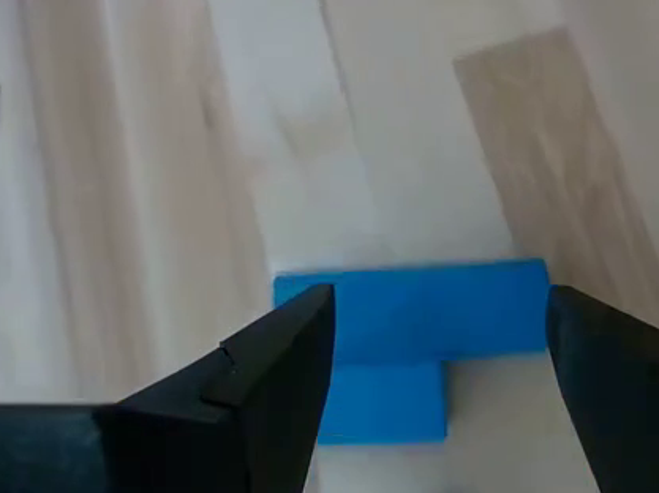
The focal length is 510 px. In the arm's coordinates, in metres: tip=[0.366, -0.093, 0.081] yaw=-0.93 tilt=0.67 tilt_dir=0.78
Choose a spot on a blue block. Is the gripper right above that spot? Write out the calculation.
Blue block: pixel (384, 410)
Where the gripper would land: (450, 333)
Error right in the picture: about -0.022 m
Error up in the picture: about -0.022 m
Picture right, in the arm's axes = (cos(yaw), sin(yaw)) = (cos(-0.93), sin(-0.93)) = (0.598, -0.802)
Picture up, in the arm's axes = (-sin(yaw), cos(yaw)) = (0.802, 0.598)
Move = error right * picture right + error up * picture up = -0.022 * (0.598, -0.802) + (-0.022) * (0.802, 0.598) = (-0.031, 0.004) m
New position = tip + move = (0.366, -0.093) + (-0.031, 0.004) = (0.335, -0.089) m
Length of the move = sqrt((-0.031)^2 + 0.004^2) = 0.031 m
Lined up (within 0.02 m)? 0.031 >= 0.02, so no
